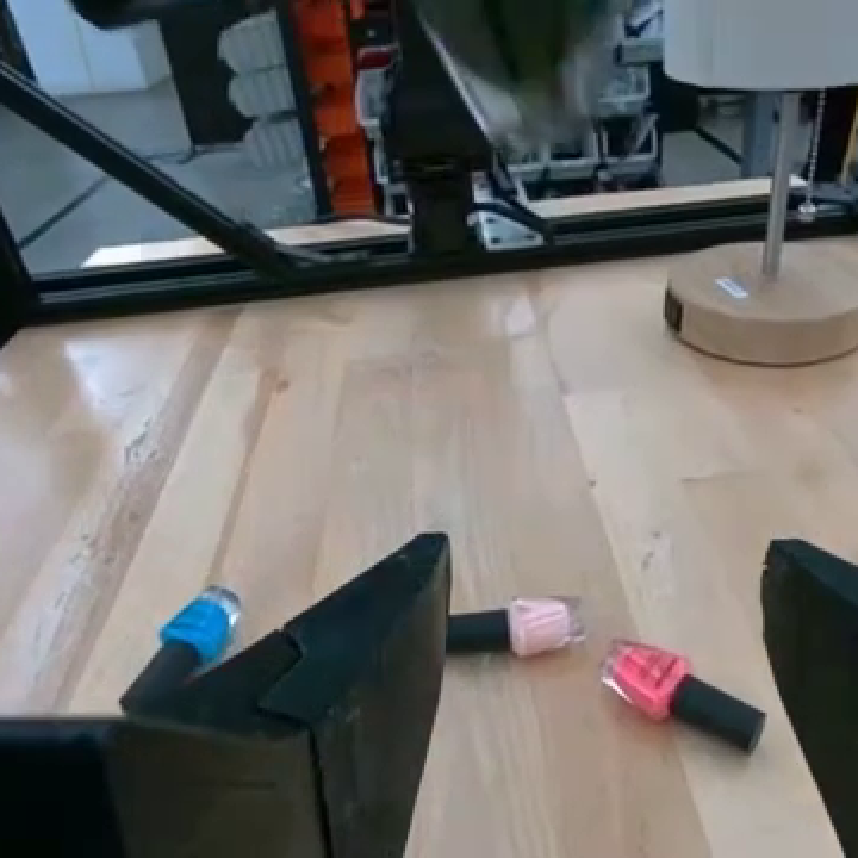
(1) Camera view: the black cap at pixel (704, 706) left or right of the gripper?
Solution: Right
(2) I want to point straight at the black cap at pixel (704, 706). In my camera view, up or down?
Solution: Down
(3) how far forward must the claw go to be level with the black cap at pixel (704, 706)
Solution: 127 mm
